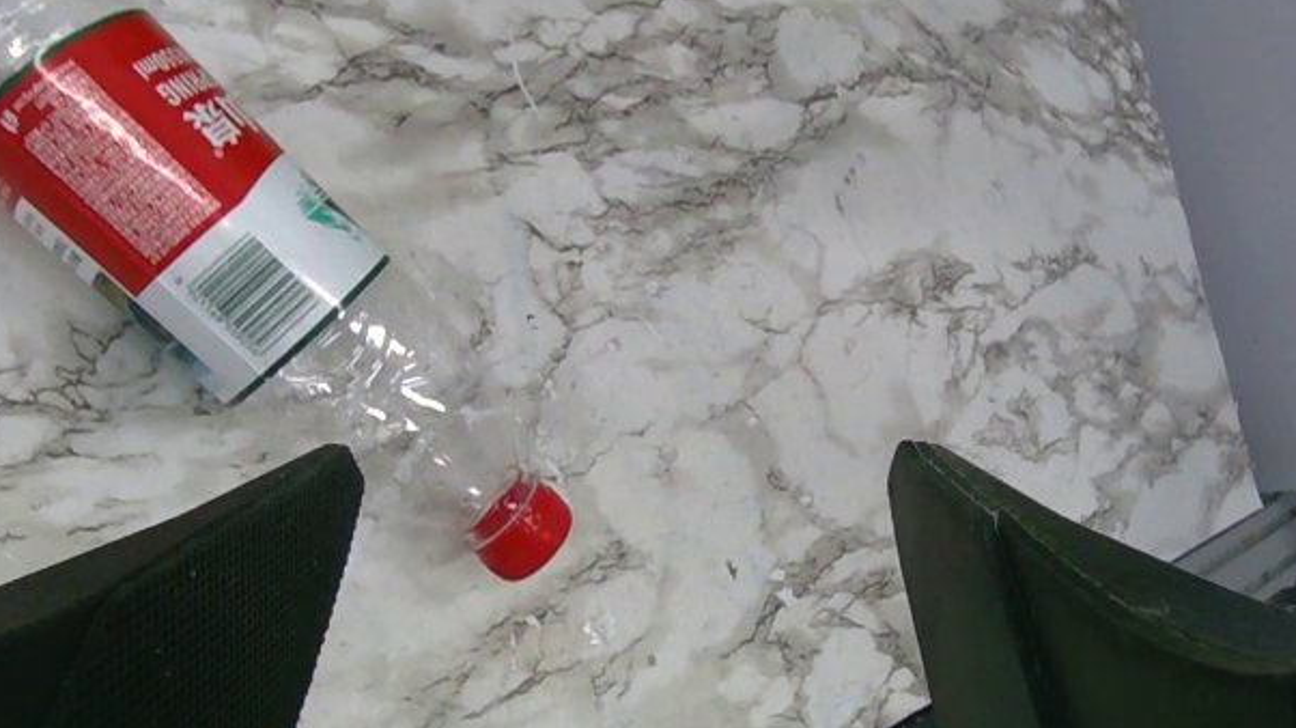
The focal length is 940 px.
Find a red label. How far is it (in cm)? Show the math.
Pixel: (117, 138)
Opposite edges: (47, 218), (200, 65)
Span in the image = √((200 − 47)² + (218 − 65)²) = 216 px
True span ≈ 5.5 cm
Depth = focal length × true span / span in the image = 940 × 5.5 / 216 = 23.9 cm
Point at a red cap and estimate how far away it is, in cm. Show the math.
Pixel: (522, 528)
Opposite edges: (486, 566), (559, 493)
Span in the image = √((559 − 486)² + (566 − 493)²) = 103 px
True span ≈ 3.2 cm
Depth = focal length × true span / span in the image = 940 × 3.2 / 103 = 29.2 cm
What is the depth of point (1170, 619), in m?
0.08
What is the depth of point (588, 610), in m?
0.35
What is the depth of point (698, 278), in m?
0.41
